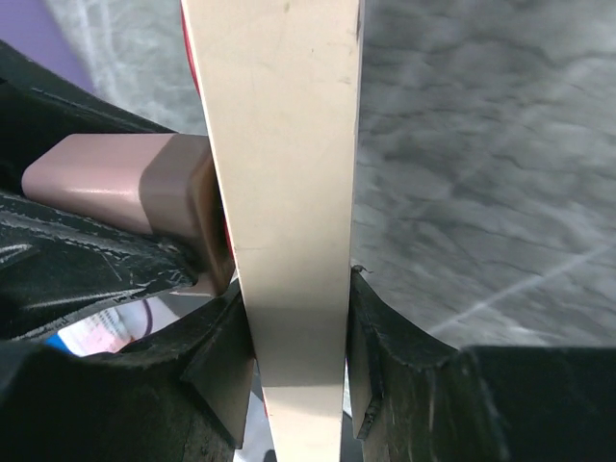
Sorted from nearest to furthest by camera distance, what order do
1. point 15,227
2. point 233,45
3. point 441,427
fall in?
1. point 441,427
2. point 233,45
3. point 15,227

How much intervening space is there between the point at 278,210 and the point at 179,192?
21mm

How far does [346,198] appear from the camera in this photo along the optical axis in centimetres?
7.9

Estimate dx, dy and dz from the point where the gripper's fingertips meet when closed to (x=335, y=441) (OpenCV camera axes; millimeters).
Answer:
(14, 70, 7)

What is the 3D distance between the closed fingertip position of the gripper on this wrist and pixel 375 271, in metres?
0.042

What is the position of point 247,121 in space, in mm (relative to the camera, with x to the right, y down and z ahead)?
(-12, -20, 69)

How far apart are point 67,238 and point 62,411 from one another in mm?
56

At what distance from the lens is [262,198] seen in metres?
0.079

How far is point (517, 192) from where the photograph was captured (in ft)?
0.369

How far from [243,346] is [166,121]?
0.183 meters

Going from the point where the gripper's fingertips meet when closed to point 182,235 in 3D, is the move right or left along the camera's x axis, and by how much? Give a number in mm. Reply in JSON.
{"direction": "left", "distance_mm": 25}

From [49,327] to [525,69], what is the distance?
5.66 inches

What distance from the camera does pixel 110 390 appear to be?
0.047 metres

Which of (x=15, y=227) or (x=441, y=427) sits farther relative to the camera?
(x=15, y=227)

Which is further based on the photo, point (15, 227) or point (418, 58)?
point (418, 58)

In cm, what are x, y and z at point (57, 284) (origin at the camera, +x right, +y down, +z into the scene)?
(-6.6, 1.4, 9.6)

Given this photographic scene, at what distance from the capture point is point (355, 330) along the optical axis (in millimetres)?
95

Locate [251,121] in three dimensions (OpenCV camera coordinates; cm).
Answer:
(-1.2, -2.0, 6.9)

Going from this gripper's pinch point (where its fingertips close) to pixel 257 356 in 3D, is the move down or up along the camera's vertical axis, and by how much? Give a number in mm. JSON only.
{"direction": "down", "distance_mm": 21}

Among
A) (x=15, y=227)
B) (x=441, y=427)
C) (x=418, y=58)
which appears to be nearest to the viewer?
(x=441, y=427)

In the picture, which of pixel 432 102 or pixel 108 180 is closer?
pixel 108 180

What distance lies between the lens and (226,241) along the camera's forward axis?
101mm

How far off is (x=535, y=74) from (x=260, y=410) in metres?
0.423

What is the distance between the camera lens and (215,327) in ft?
0.287

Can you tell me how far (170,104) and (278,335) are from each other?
0.178m

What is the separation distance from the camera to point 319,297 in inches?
3.85

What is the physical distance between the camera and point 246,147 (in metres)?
0.072
